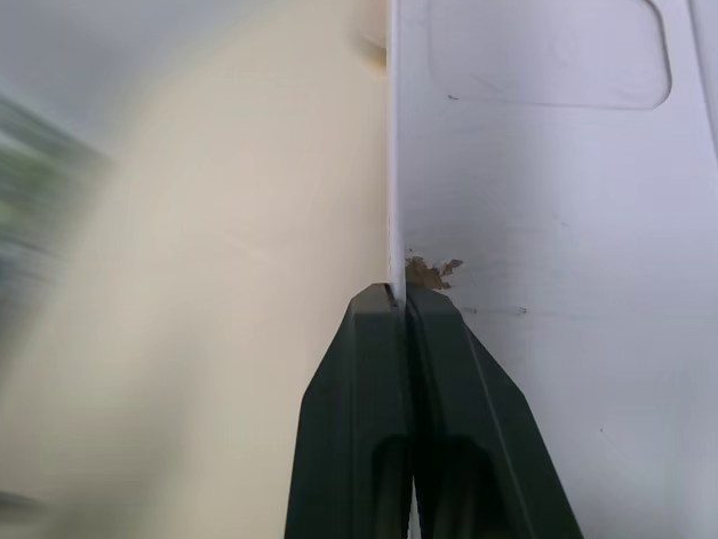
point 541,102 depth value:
0.128 m
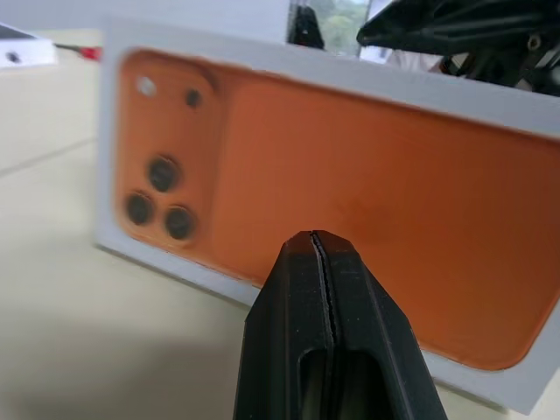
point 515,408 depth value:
0.116 m
